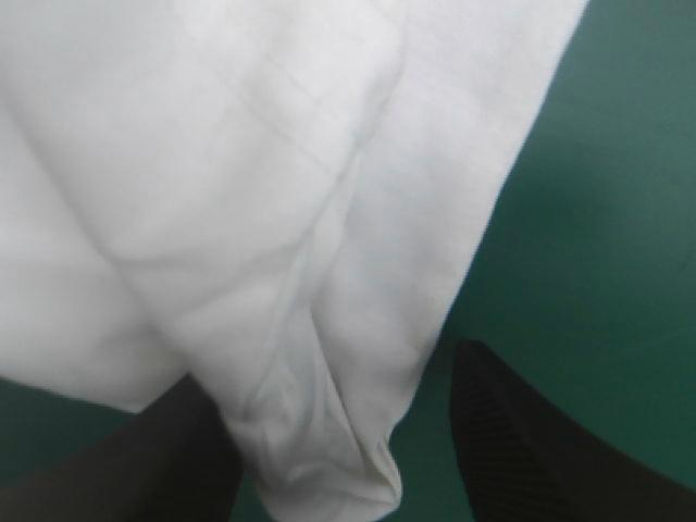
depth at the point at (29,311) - 0.12 metres.
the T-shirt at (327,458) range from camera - 0.13 metres.
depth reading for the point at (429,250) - 0.12 metres.
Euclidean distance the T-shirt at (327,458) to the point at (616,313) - 0.07 metres.
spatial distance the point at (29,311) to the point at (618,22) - 0.13 metres.
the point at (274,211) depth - 0.10 metres.
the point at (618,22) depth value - 0.10 metres.
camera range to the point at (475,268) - 0.12 metres.
